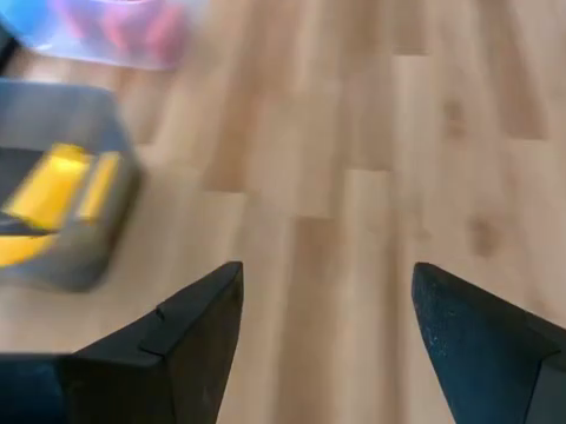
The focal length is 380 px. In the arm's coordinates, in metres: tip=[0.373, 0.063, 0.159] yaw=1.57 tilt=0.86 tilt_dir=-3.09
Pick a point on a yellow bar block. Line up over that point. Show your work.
Yellow bar block: at (39, 201)
Where the gripper would land: (330, 364)
Gap right in the image ≈ -0.226 m
Gap up in the image ≈ 0.120 m
Image right, in the arm's axes = (cos(yaw), sin(yaw)) = (cos(1.57), sin(1.57)) = (0.001, 1.000)
Image up, in the arm's axes = (-sin(yaw), cos(yaw)) = (-1.000, 0.001)
Move = gap right × image right + gap up × image up = -0.226 × (0.001, 1.000) + 0.120 × (-1.000, 0.001) = (-0.120, -0.226) m
New position = tip + move = (0.373, 0.063) + (-0.120, -0.226) = (0.253, -0.163) m
Length of the move = √((-0.120)² + (-0.226)²) = 0.256 m
Lined up already (within 0.02 m)? 0.256 ≥ 0.02, so no
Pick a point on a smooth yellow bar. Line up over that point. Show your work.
Smooth yellow bar: at (104, 176)
Where the gripper would land: (330, 364)
Gap right in the image ≈ -0.153 m
Gap up in the image ≈ 0.117 m
Image right, in the arm's axes = (cos(yaw), sin(yaw)) = (cos(1.57), sin(1.57)) = (0.001, 1.000)
Image up, in the arm's axes = (-sin(yaw), cos(yaw)) = (-1.000, 0.001)
Move = gap right × image right + gap up × image up = -0.153 × (0.001, 1.000) + 0.117 × (-1.000, 0.001) = (-0.117, -0.153) m
New position = tip + move = (0.373, 0.063) + (-0.117, -0.153) = (0.256, -0.090) m
Length of the move = √((-0.117)² + (-0.153)²) = 0.193 m
Lined up already (within 0.02 m)? 0.193 ≥ 0.02, so no
